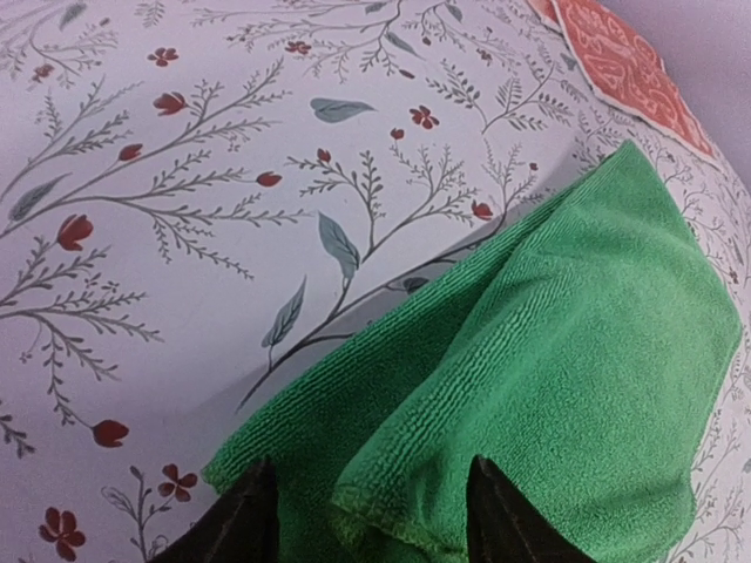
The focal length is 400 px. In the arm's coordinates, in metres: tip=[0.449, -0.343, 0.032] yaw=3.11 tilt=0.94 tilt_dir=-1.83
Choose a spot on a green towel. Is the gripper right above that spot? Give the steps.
Green towel: at (567, 354)
Going straight down, the gripper lands at: (373, 478)
Gap right in the image ≈ 0.083 m
Gap up in the image ≈ 0.041 m
Image right, in the arm's axes = (cos(yaw), sin(yaw)) = (cos(3.11), sin(3.11)) = (-1.000, 0.032)
Image up, in the arm's axes = (-sin(yaw), cos(yaw)) = (-0.032, -1.000)
Move = gap right × image right + gap up × image up = 0.083 × (-1.000, 0.032) + 0.041 × (-0.032, -1.000) = (-0.084, -0.038) m
New position = tip + move = (0.449, -0.343) + (-0.084, -0.038) = (0.365, -0.381) m
Distance to move = √((-0.084)² + (-0.038)²) = 0.092 m
Lined up (within 0.02 m)? 0.092 ≥ 0.02, so no
